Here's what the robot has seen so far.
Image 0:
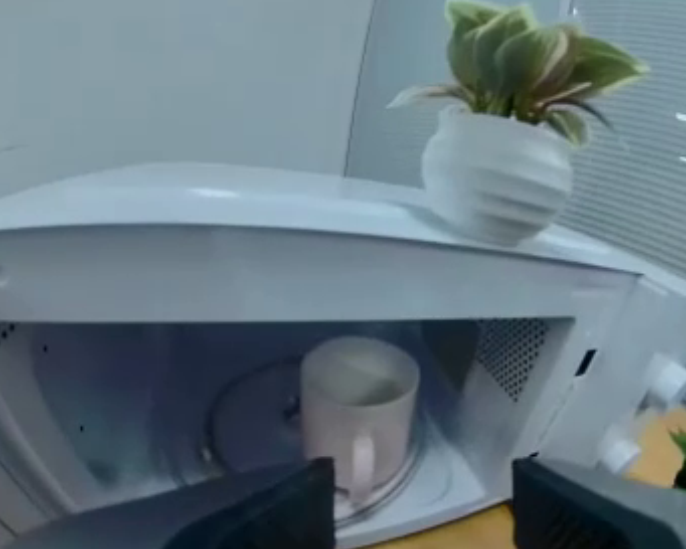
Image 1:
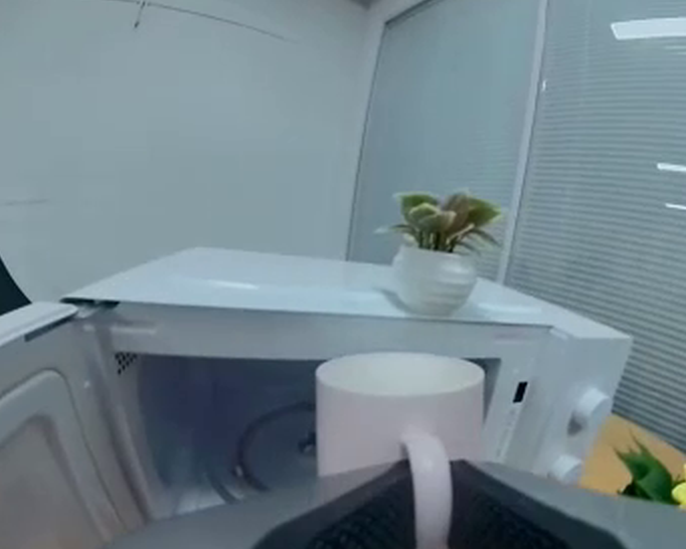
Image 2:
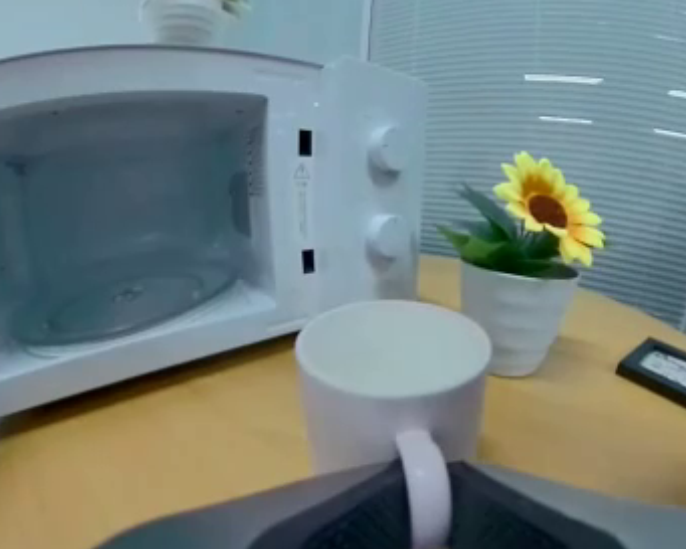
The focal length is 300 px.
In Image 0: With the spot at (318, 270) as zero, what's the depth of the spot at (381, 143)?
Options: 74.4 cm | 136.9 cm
136.9 cm
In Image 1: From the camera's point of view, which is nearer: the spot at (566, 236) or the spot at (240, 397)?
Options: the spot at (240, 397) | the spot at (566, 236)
the spot at (240, 397)
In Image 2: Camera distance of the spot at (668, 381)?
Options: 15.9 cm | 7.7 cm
15.9 cm
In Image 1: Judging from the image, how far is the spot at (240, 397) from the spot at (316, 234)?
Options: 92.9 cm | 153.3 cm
153.3 cm
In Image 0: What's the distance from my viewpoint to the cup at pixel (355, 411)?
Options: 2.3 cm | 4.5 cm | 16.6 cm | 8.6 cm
16.6 cm
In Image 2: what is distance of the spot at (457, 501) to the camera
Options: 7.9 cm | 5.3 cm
7.9 cm
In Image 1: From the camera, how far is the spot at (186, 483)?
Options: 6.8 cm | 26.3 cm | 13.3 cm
26.3 cm
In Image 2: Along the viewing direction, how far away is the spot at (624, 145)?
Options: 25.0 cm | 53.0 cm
53.0 cm
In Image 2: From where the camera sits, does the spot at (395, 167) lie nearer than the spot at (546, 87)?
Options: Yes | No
Yes
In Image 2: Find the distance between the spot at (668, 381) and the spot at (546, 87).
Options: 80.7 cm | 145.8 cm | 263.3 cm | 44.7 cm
80.7 cm
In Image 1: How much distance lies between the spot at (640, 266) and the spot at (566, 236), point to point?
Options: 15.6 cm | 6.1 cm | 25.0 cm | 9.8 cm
25.0 cm
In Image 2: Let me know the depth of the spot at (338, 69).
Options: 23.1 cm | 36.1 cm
23.1 cm
